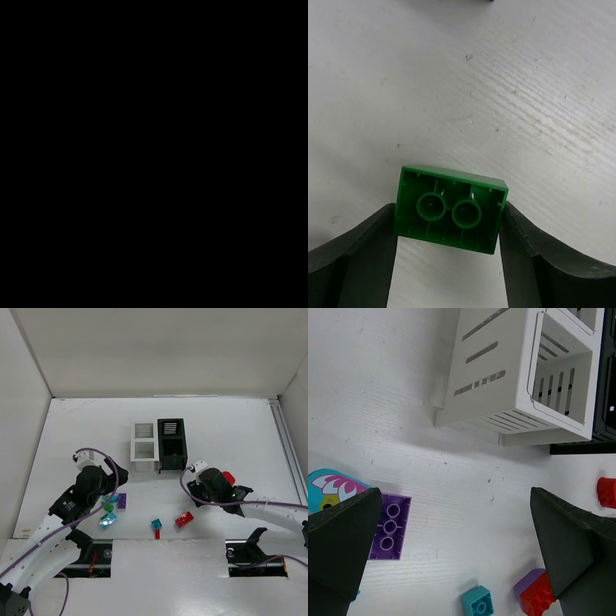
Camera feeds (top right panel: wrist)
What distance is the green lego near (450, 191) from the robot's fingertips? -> 2.1 centimeters
